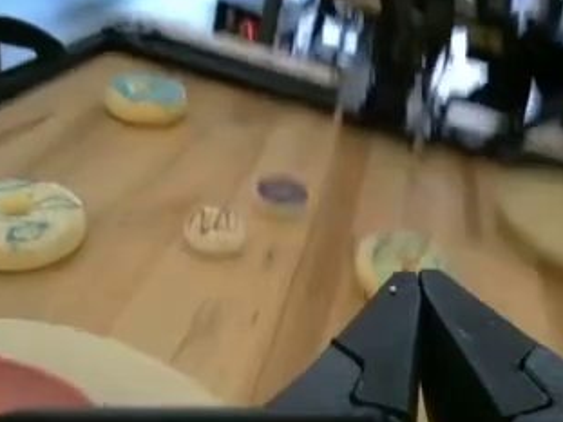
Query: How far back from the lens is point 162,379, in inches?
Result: 13.8 inches.
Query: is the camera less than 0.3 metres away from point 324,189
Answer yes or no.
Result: No.
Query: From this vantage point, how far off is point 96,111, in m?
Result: 0.634 metres.
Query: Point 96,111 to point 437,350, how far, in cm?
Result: 60.1 centimetres.
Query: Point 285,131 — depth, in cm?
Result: 68.6 centimetres.
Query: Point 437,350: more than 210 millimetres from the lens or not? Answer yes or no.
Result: No.
